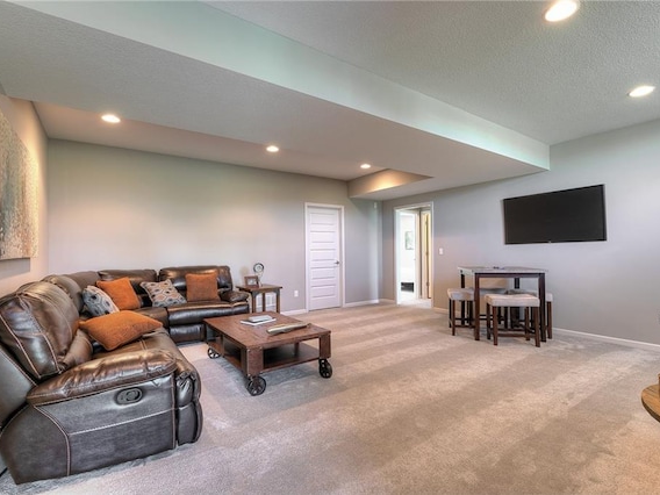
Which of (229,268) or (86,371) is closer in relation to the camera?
(86,371)

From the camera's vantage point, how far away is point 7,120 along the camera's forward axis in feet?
6.94

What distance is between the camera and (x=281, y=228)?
5724 mm

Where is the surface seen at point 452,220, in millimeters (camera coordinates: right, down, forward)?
(2127, -472, 5524)

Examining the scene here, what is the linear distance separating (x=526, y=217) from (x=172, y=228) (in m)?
5.09

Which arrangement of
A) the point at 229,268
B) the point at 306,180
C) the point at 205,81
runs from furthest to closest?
the point at 306,180, the point at 229,268, the point at 205,81

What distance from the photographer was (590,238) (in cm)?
388

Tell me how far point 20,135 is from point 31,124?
0.61 m

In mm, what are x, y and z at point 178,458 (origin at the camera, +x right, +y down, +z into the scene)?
(-833, 1161, 1788)

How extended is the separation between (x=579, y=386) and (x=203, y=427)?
2.90 metres

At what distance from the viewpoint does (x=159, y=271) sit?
454 centimetres

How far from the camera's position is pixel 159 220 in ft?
15.3

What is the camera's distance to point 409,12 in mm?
1843

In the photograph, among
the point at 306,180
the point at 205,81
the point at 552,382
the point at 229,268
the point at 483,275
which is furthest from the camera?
the point at 306,180

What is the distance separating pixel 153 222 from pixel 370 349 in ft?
11.4

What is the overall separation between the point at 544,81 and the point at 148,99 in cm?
307

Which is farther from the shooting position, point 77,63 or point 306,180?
point 306,180

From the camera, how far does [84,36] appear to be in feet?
5.36

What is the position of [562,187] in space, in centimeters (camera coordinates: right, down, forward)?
(306, -78, 415)

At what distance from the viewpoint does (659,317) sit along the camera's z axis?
3401mm

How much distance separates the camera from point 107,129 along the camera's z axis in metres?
3.70

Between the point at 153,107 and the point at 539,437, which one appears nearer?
the point at 539,437

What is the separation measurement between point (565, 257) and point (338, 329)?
3.16m
